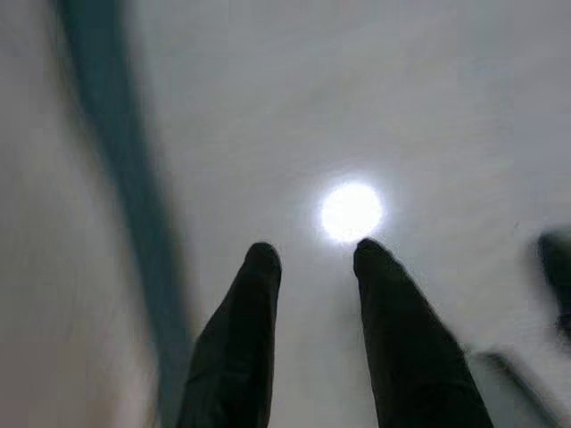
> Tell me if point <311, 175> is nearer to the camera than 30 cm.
No.
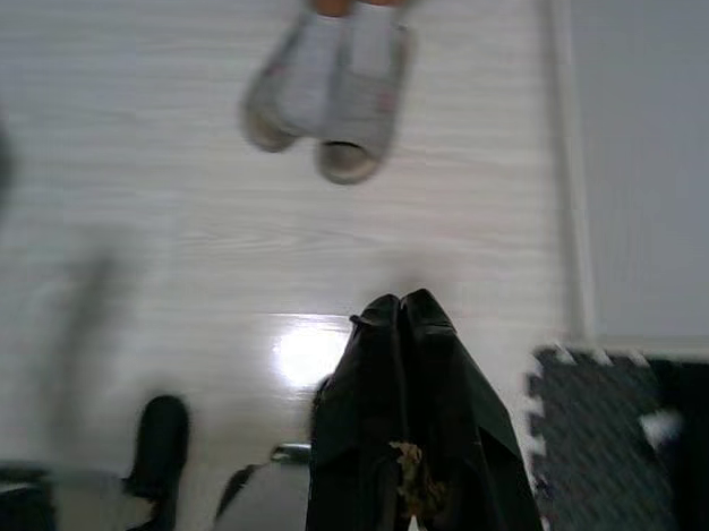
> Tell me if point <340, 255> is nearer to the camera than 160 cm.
Yes.
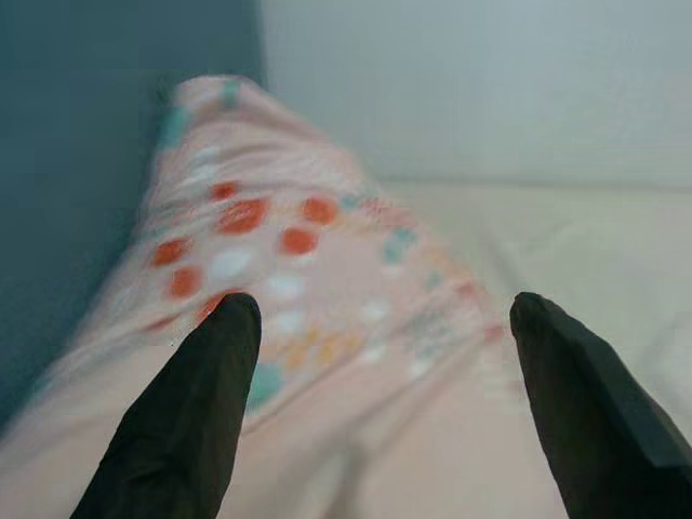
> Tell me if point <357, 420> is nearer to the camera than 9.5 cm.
No.
